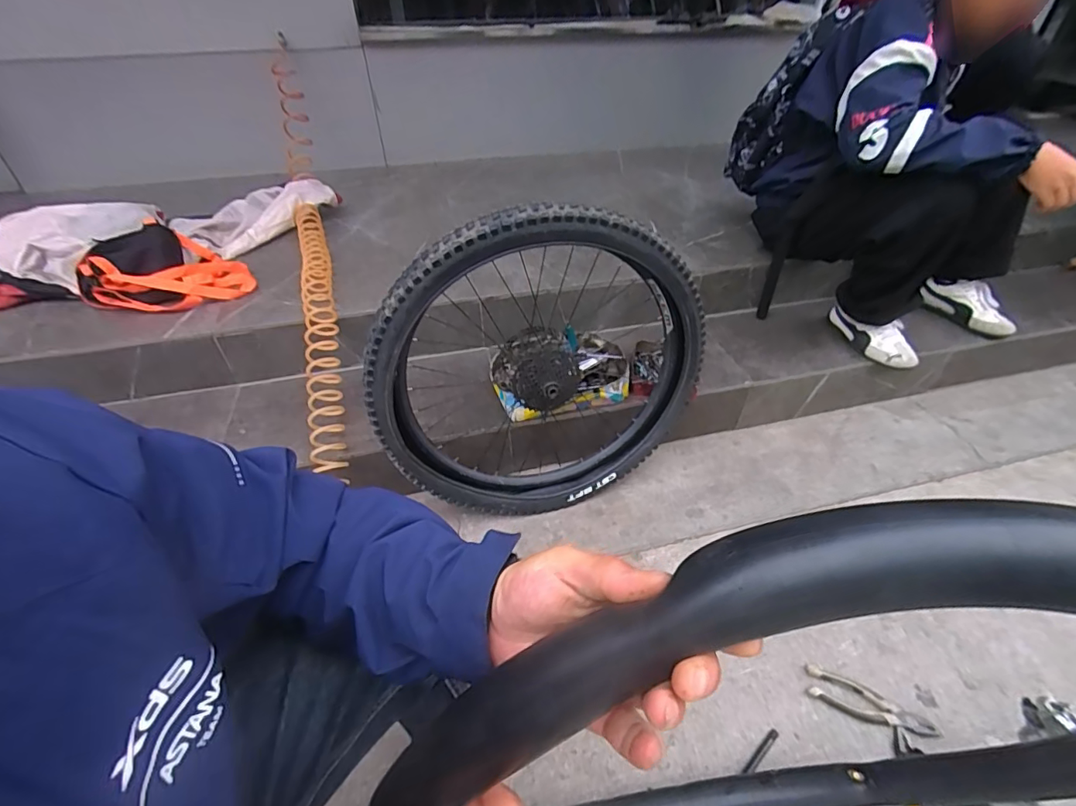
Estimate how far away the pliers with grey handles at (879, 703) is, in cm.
82.2
